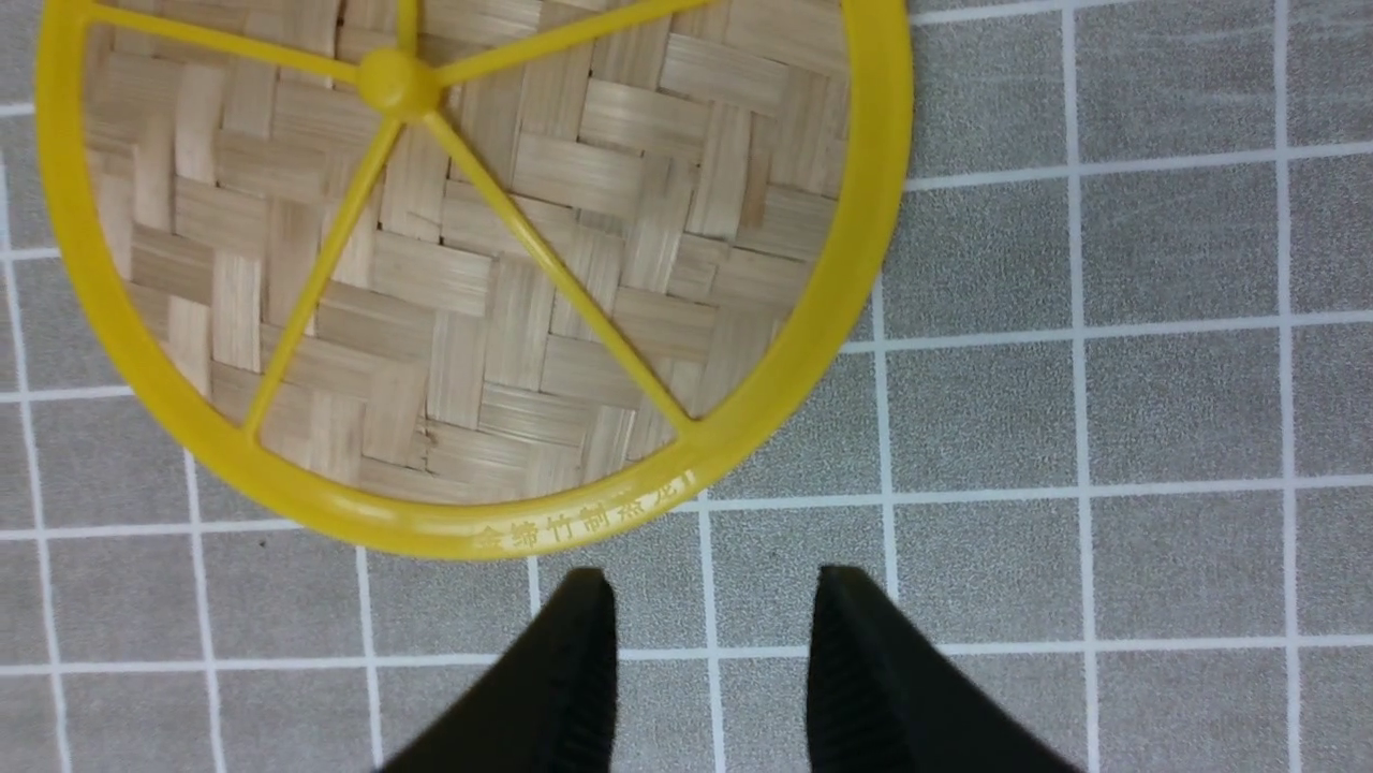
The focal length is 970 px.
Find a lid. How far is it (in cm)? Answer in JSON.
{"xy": [483, 291], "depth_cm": 22.4}
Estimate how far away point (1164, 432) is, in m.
0.237
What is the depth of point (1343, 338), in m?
0.230
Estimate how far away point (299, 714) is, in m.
0.269
